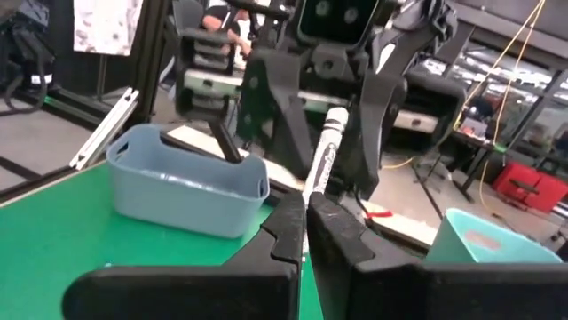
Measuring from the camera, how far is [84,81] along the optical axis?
7.795ft

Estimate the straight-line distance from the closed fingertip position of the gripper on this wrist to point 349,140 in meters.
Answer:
0.067

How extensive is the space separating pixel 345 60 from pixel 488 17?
13.880 feet

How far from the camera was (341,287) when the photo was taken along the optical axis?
6.8 centimetres

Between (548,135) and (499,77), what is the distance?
3.289ft

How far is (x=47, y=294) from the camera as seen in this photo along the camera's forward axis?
0.828 feet

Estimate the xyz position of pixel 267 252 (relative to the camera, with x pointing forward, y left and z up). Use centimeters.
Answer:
(6.3, 0.3, -2.0)

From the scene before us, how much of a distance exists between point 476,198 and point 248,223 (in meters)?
4.239

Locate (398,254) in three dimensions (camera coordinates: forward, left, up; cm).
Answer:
(6.3, -2.5, -2.1)

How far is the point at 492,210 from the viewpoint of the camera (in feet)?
11.527

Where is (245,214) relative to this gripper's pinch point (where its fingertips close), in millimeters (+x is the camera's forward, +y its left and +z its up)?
(267, 60, -54)

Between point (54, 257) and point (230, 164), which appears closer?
point (54, 257)

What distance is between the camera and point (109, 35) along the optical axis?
2.230 m

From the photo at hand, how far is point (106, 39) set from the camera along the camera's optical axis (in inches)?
87.52

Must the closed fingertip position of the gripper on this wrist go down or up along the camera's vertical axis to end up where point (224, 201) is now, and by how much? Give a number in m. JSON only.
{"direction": "down", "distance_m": 0.034}

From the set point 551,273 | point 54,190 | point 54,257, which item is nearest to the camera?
point 551,273

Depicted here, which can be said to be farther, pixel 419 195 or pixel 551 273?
pixel 419 195

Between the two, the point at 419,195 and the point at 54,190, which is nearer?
the point at 54,190

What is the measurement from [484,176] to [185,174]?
4597 millimetres

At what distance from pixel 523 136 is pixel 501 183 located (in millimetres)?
680

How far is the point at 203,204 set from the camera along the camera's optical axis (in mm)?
360

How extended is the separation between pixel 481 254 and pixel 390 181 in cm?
303.2

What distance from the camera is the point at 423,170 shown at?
409.9 centimetres

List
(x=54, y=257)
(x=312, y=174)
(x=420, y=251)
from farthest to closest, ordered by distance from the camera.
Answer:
1. (x=420, y=251)
2. (x=54, y=257)
3. (x=312, y=174)

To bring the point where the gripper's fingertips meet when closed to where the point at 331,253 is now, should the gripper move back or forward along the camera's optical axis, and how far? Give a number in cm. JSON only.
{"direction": "back", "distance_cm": 3.4}

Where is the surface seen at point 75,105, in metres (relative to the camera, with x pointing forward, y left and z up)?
(0.572, 0.415, 0.106)

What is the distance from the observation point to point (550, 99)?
349.5 centimetres
